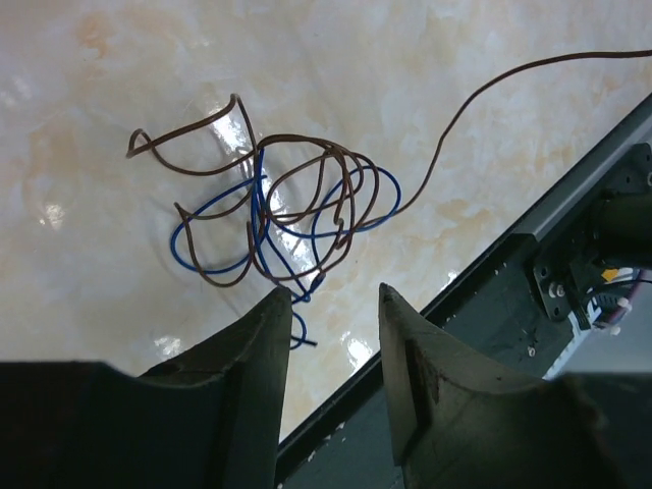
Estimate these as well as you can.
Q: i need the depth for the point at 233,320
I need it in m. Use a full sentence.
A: The point at 233,320 sits 0.196 m from the camera.
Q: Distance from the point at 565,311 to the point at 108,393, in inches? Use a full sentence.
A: The 3D distance between the point at 108,393 and the point at 565,311 comes to 14.3 in.
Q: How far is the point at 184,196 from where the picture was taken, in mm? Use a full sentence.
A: Seen from the camera, the point at 184,196 lies at a depth of 178 mm.
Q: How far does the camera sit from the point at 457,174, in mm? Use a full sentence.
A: Seen from the camera, the point at 457,174 lies at a depth of 263 mm.
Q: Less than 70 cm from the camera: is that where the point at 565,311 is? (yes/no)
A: yes
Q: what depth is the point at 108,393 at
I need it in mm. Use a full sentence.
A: The camera is separated from the point at 108,393 by 37 mm.
